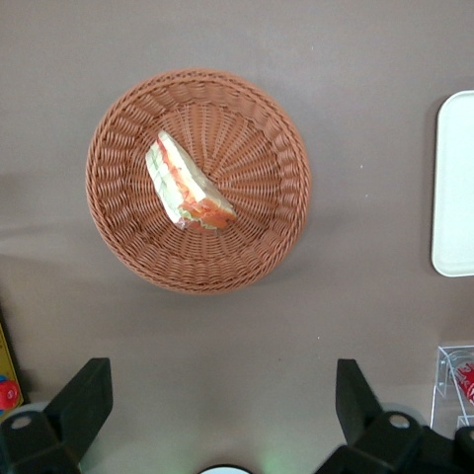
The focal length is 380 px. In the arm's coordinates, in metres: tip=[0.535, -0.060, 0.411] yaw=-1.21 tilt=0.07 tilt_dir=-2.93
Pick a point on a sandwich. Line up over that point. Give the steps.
Sandwich: at (186, 184)
Spot straight below the gripper: (247, 215)
Gap right in the image ≈ -0.068 m
Gap up in the image ≈ 0.053 m
Image right, in the arm's axes = (cos(yaw), sin(yaw)) = (cos(-1.21), sin(-1.21)) = (0.353, -0.936)
Image up, in the arm's axes = (-sin(yaw), cos(yaw)) = (0.936, 0.353)
Move = gap right × image right + gap up × image up = -0.068 × (0.353, -0.936) + 0.053 × (0.936, 0.353) = (0.026, 0.082) m
Goal = tip + move = (0.535, -0.060) + (0.026, 0.082) = (0.561, 0.022) m
Distance to move = √(0.026² + 0.082²) = 0.086 m
Lined up to begin with (within 0.02 m)? 0.086 ≥ 0.02, so no
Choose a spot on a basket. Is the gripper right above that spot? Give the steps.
Basket: at (130, 248)
Spot straight below the gripper: (247, 215)
Gap right in the image ≈ -0.162 m
Gap up in the image ≈ -0.039 m
Image right, in the arm's axes = (cos(yaw), sin(yaw)) = (cos(-1.21), sin(-1.21)) = (0.353, -0.936)
Image up, in the arm's axes = (-sin(yaw), cos(yaw)) = (0.936, 0.353)
Move = gap right × image right + gap up × image up = -0.162 × (0.353, -0.936) + (-0.039) × (0.936, 0.353) = (-0.094, 0.138) m
Goal = tip + move = (0.535, -0.060) + (-0.094, 0.138) = (0.441, 0.078) m
Distance to move = √((-0.094)² + 0.138²) = 0.167 m
Lined up (within 0.02 m)? 0.167 ≥ 0.02, so no
